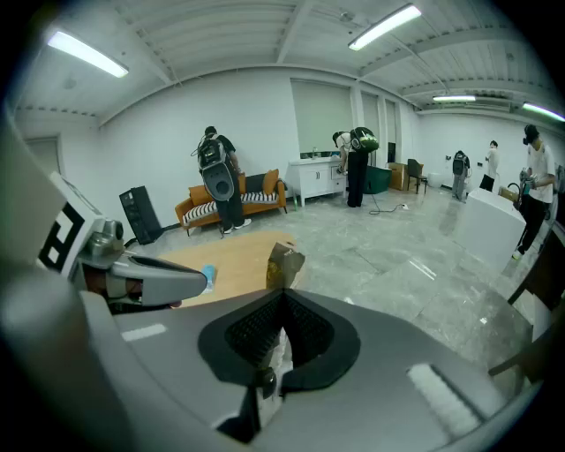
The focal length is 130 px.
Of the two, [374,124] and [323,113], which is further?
[374,124]

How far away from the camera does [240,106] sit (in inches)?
70.36

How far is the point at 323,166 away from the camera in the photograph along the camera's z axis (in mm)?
2139

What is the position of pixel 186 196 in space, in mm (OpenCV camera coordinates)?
(-1843, -536, 2176)

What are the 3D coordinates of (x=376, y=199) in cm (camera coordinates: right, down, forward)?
(175.5, -47.3, 223.7)

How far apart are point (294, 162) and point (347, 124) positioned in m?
1.777

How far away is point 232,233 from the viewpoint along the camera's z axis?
1813 mm

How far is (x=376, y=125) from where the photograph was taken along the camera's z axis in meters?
2.576

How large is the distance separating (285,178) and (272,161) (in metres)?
0.424

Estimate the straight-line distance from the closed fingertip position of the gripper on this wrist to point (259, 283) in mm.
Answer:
395

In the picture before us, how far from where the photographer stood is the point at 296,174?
88.04 inches

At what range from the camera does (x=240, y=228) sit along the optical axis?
191.8cm

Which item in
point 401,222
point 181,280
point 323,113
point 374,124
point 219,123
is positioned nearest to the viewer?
point 181,280

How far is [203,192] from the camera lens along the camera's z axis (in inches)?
80.13

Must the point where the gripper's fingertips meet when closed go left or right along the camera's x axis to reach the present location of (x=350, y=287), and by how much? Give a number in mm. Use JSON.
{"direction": "right", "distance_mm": 474}

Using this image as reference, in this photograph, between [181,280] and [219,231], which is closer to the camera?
[181,280]

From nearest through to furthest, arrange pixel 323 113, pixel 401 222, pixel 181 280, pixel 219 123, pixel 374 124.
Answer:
pixel 181 280, pixel 401 222, pixel 219 123, pixel 323 113, pixel 374 124

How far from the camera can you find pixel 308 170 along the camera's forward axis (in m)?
2.108

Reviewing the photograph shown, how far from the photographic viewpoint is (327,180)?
2270 millimetres

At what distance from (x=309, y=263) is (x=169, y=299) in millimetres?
1099

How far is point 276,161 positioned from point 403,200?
8.410 feet

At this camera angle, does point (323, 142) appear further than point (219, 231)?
Yes

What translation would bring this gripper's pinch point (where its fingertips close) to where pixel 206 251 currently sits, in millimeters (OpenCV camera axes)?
(-433, 96, 579)

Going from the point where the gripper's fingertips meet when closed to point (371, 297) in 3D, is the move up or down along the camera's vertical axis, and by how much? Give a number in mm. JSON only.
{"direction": "down", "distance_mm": 428}

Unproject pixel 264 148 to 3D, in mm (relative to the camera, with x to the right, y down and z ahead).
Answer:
(-359, -1370, 2209)

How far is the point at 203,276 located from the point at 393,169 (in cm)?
400.8

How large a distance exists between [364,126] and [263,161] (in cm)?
249.9
